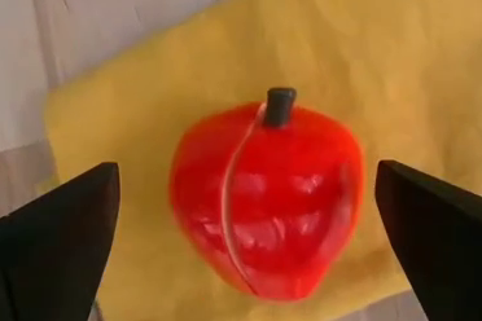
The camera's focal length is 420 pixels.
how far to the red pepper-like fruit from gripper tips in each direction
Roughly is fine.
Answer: 3 mm to the right, 7 mm down and 1 mm forward
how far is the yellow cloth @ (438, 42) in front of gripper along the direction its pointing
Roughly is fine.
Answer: 47 mm
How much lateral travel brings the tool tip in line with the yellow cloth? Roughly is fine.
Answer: 67 mm to the right
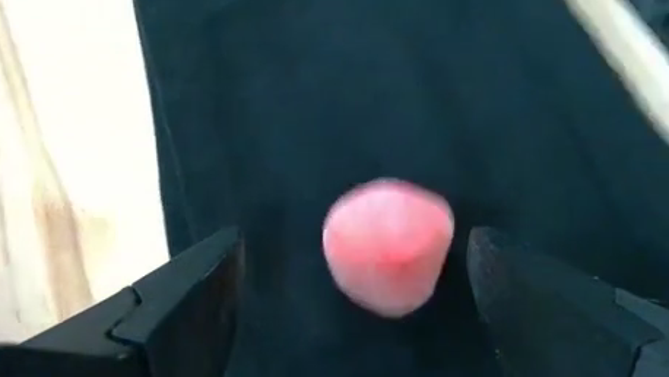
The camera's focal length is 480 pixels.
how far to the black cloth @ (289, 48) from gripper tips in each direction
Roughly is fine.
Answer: 22 mm to the left, 38 mm up and 77 mm forward
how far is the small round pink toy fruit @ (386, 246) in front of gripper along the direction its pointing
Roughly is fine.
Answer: 8 mm
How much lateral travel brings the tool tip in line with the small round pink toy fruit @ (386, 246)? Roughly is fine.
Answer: 6 mm to the right
